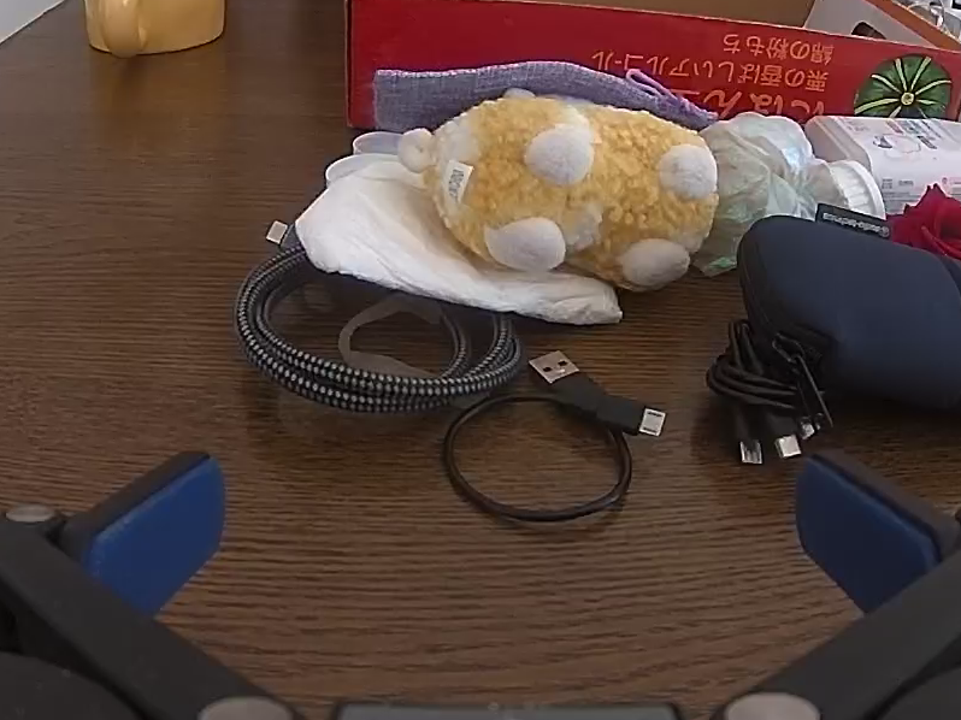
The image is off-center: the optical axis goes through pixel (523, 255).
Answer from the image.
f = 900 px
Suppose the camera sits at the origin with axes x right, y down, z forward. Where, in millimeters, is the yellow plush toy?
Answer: (9, -16, 273)
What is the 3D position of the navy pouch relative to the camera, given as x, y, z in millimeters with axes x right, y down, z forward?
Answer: (110, 25, 246)
